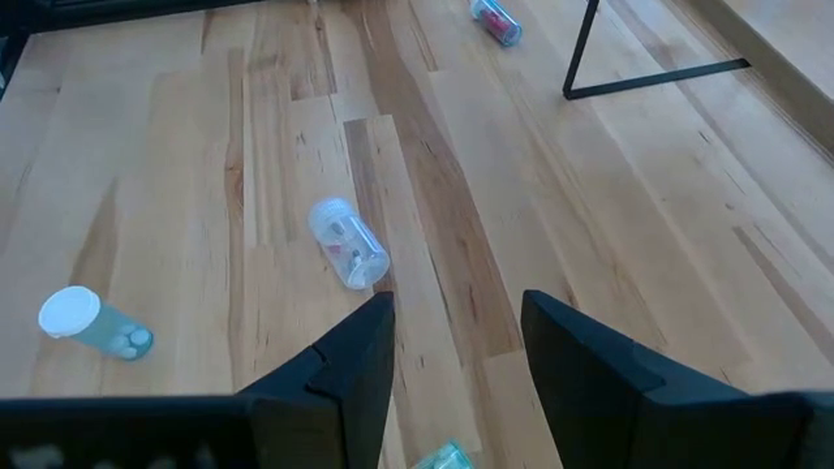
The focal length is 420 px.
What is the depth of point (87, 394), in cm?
25.5
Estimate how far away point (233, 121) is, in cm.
37.9
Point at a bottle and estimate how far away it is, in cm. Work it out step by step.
Position in the image: (357, 255)
Edge pixels: (318, 203), (375, 282)
Size in the image = √((375 - 318)² + (282 - 203)²) = 97 px
Physical size ≈ 6.8 cm
Depth = focal length × physical size / size in the image = 420 × 6.8 / 97 = 29.4 cm
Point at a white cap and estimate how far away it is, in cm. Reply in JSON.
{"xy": [71, 308], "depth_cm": 22.1}
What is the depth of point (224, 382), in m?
0.26
